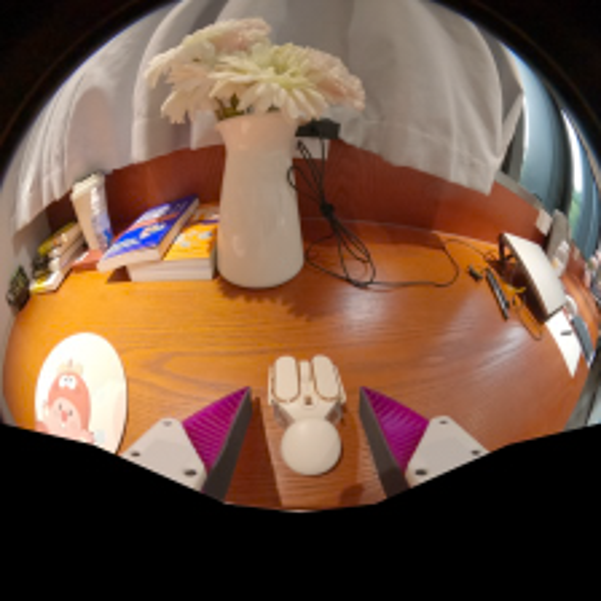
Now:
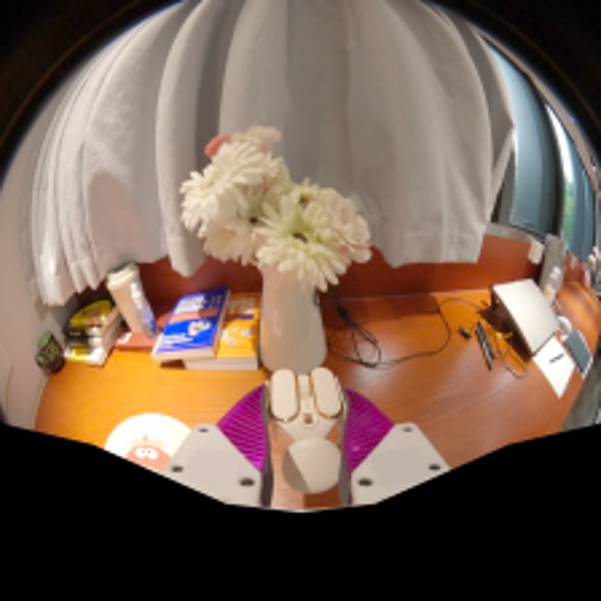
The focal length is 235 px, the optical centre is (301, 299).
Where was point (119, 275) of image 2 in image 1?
[84, 183]
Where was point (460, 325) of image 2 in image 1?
[468, 266]
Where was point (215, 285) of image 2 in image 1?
[184, 195]
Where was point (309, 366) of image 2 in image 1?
[279, 274]
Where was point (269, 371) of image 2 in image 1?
[227, 282]
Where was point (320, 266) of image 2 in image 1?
[295, 96]
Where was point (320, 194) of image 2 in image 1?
[303, 50]
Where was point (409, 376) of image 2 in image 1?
[411, 306]
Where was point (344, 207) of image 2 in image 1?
[331, 60]
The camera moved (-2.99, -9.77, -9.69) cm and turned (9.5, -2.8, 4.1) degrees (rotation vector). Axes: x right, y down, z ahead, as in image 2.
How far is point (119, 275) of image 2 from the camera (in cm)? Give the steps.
Same point in image 1: (84, 183)
Lens distortion: too large to triangulate
Depth ≈ 38.6 cm
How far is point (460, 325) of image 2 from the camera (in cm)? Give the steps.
Same point in image 1: (468, 266)
Lens distortion: too large to triangulate
Depth ≈ 50.2 cm
